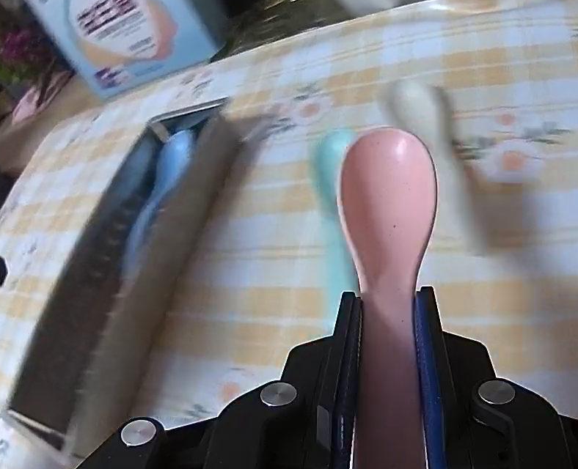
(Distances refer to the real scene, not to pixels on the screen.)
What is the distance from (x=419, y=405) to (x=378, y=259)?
0.157 ft

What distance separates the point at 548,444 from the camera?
5.9 centimetres

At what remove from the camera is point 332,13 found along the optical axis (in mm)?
529

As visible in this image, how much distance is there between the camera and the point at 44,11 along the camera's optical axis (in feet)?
1.930

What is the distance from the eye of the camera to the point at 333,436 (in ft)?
0.249

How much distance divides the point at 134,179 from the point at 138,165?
13 mm

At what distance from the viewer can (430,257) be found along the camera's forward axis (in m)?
0.231

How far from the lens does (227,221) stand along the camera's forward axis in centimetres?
32.4

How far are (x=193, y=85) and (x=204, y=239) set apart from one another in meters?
0.255

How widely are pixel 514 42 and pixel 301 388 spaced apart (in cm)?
33.1

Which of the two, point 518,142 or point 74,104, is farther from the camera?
point 74,104

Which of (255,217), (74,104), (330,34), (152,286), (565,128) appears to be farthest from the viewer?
(74,104)

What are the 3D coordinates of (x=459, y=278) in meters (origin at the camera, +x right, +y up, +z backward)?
(0.085, -0.023, -0.216)

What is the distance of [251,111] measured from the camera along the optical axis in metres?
0.404

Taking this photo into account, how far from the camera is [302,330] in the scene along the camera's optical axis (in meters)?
0.242

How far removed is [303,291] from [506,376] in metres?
0.122

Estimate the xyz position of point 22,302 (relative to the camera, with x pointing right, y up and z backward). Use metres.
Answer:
(-0.279, -0.073, -0.407)

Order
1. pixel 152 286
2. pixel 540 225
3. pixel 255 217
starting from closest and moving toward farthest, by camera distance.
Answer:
pixel 540 225
pixel 152 286
pixel 255 217

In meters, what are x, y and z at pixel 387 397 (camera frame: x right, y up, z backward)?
(0.022, -0.039, -0.100)

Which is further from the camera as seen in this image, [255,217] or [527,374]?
[255,217]

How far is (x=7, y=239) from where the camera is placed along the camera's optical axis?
0.515 meters

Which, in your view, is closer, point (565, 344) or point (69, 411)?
point (565, 344)

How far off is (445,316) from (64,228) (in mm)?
400
